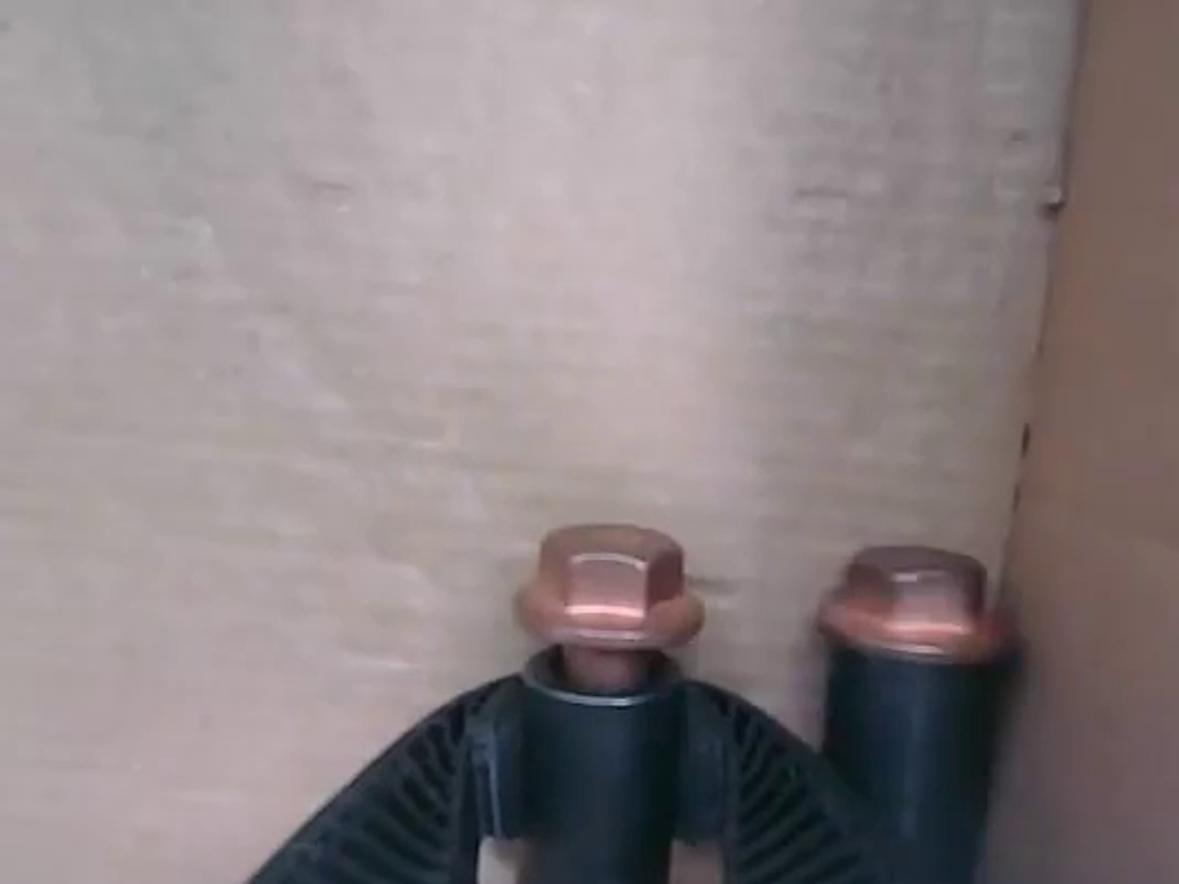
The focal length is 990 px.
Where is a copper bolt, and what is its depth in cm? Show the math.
Pixel: (904, 600)
Opposite edges: (828, 594), (984, 607)
Apparent size = sqrt((984 - 828)**2 + (607 - 594)**2) = 157 px
Physical size ~ 2.0 cm
Depth = focal length * physical size / apparent size = 990 * 2.0 / 157 = 12.6 cm
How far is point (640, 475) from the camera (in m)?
0.137
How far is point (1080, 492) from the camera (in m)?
0.124
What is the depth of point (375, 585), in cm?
14.0
